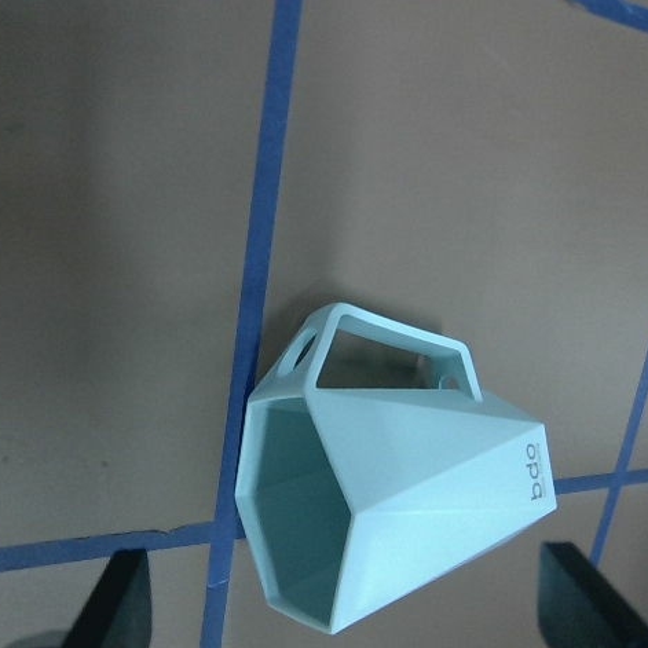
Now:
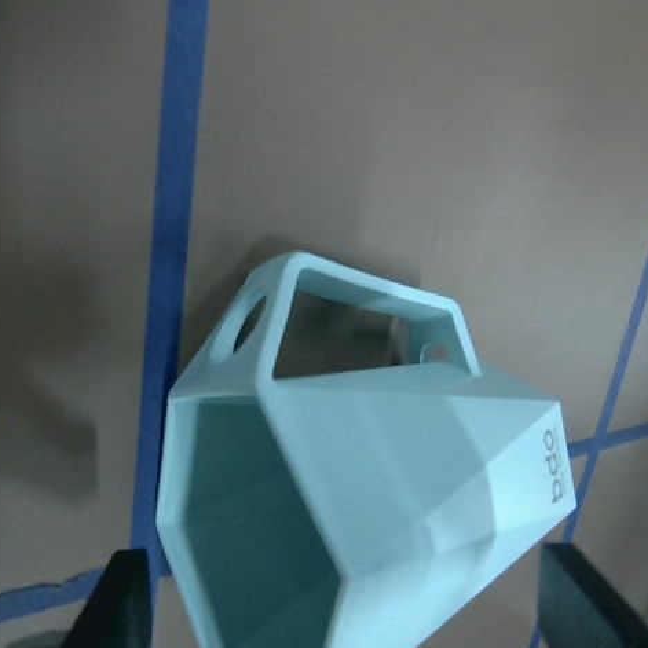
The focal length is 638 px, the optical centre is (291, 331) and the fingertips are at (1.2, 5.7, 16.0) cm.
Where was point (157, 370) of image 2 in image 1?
[241, 382]
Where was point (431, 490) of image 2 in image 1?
[424, 470]
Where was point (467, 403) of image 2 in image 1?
[463, 417]
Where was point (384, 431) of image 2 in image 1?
[394, 429]
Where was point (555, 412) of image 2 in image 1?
[539, 431]
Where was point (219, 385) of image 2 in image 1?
[281, 392]
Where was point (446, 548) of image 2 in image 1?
[434, 512]
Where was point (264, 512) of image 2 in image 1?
[313, 495]
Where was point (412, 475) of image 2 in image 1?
[411, 459]
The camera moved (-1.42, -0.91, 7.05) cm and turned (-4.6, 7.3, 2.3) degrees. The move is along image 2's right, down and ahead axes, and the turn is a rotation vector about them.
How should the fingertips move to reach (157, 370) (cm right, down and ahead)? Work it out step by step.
Match in image 1: (241, 382)
Lens distortion: small
Corrected for the turn = (241, 382) rotated by (4.6, -7.3, -2.3) degrees = (159, 335)
Shift in y = 335 − 370 = -35 px
Pixels from centre = 335 − 331 = 4 px
Depth = (focal length × move down − pixels from centre × move ahead) ÷ shift = (638 × (-0.91) − 4 × 7.05) ÷ (-35) = (-580.58 − 28.2) ÷ (-35) = -608.78 ÷ (-35) = 17.4 cm
Right of the camera = (x − centre x) × depth ÷ focal length = (157 − 291) × 17.4 ÷ 638 = -3.7 cm
Down from the camera = (y − centre y) × depth ÷ focal length = (370 − 331) × 17.4 ÷ 638 = 1.1 cm
From the fingertips = (right, down, depth) − fingertips = (-3.7, 1.1, 17.4) − (1.2, 5.7, 16.0) = (-4.9, -4.6, 1.4) cm
Would the fingertips close on that exact spot? no
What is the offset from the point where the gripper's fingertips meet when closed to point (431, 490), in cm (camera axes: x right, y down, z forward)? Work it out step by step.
Match in image 1: (424, 470)
Lens distortion: small
Corrected for the turn = (424, 470) rotated by (4.6, -7.3, -2.3) degrees = (344, 411)
Shift in x = 344 − 431 = -87 px
Pixels from centre = 344 − 291 = 53 px
Depth = (focal length × move right − pixels from centre × move ahead) ÷ shift = (638 × (-1.42) − 53 × 7.05) ÷ (-87) = (-905.96 − 373.65) ÷ (-87) = -1279.61 ÷ (-87) = 14.7 cm
Right of the camera = (x − centre x) × depth ÷ focal length = (431 − 291) × 14.7 ÷ 638 = 3.2 cm
Down from the camera = (y − centre y) × depth ÷ focal length = (490 − 331) × 14.7 ÷ 638 = 3.7 cm
From the fingertips = (right, down, depth) − fingertips = (3.2, 3.7, 14.7) − (1.2, 5.7, 16.0) = (2.0, -2.0, -1.3) cm
Would the fingertips close on that exact spot? no
